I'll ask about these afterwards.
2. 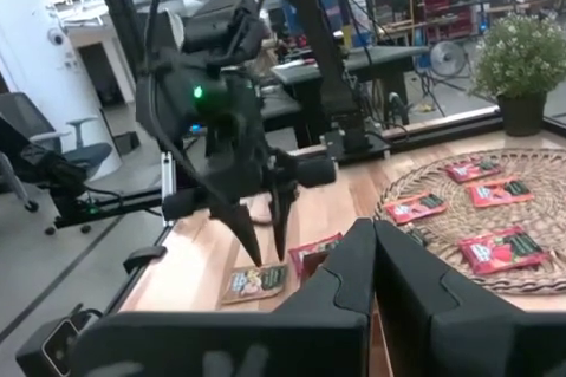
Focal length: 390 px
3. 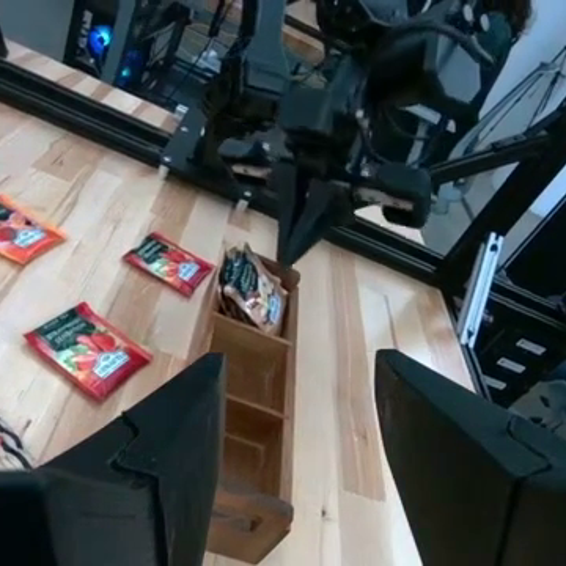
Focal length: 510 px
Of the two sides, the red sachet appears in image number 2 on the right.
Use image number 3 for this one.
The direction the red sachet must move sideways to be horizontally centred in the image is right.
